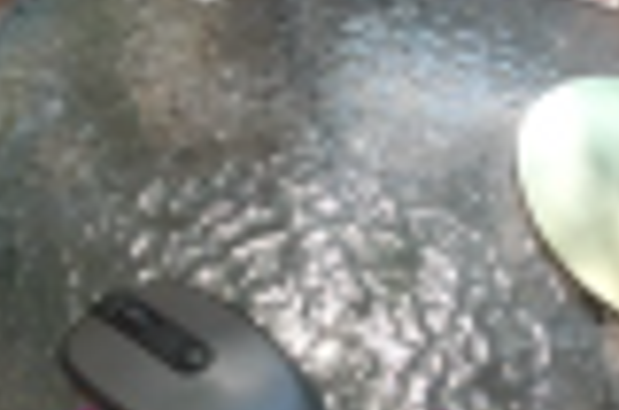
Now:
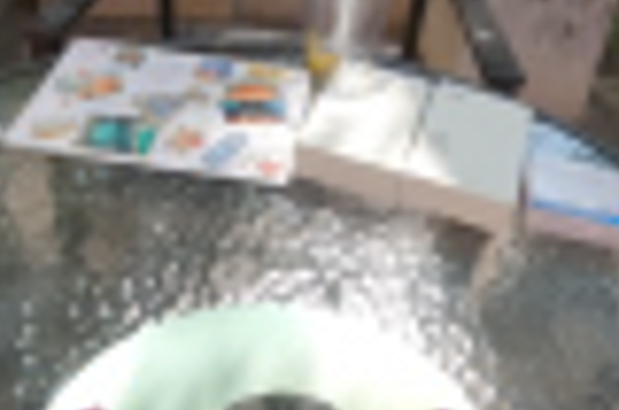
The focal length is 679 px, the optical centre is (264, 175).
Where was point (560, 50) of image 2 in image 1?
out of view
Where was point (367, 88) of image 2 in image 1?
out of view
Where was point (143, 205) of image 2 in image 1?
out of view
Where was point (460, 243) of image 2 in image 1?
out of view
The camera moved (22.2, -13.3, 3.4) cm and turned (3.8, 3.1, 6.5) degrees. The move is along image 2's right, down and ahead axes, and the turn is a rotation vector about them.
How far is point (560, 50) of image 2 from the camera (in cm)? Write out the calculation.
Match in image 1: out of view, so can't triangulate
Depth by eye ≈ 168.7 cm
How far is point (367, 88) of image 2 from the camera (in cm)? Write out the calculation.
Match in image 1: out of view, so can't triangulate
Depth by eye ≈ 50.2 cm
